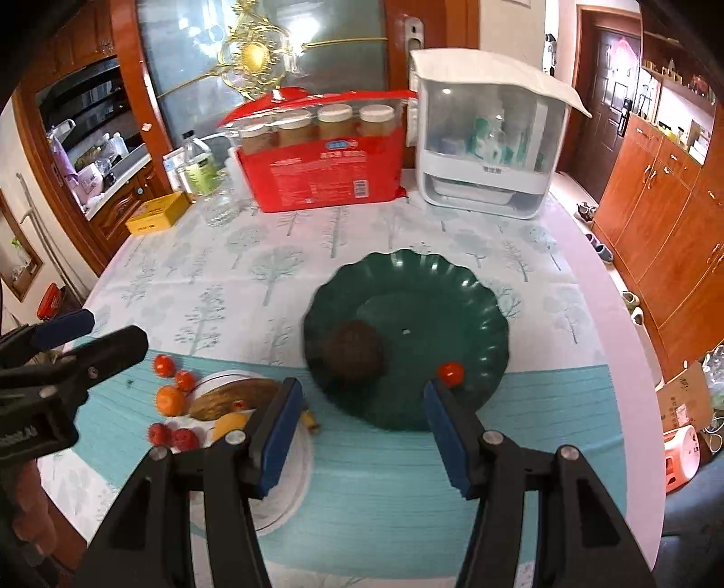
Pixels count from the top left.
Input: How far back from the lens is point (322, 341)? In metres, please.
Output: 0.311 m
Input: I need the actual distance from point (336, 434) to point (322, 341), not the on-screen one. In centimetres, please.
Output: 10.6 cm
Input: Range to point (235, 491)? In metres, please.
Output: 0.055 m
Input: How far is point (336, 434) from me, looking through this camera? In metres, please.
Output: 0.266 m
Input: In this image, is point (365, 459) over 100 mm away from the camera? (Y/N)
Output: Y
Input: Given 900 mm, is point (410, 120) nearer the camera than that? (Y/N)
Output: Y
